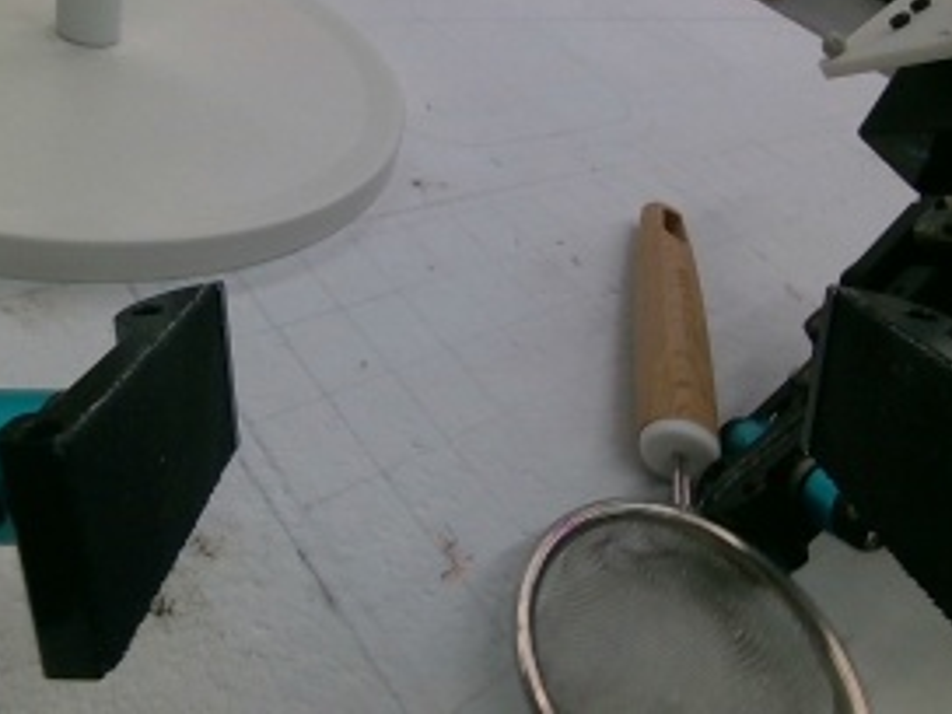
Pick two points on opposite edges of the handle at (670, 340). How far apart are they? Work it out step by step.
Actual span ≈ 1.9 cm
Edges: (634, 344), (704, 338)
Span in the image = √((704 - 634)² + (344 - 338)²) = 70 px
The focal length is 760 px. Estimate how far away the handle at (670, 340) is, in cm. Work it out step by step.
Depth = focal length · actual span / span in the image = 760 · 1.9 / 70 = 20.6 cm
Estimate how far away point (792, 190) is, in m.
0.361
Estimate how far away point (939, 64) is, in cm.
17.6
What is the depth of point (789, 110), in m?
0.450
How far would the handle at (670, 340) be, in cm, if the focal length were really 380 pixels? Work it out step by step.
Depth = focal length · actual span / span in the image = 380 · 1.9 / 70 = 10.3 cm
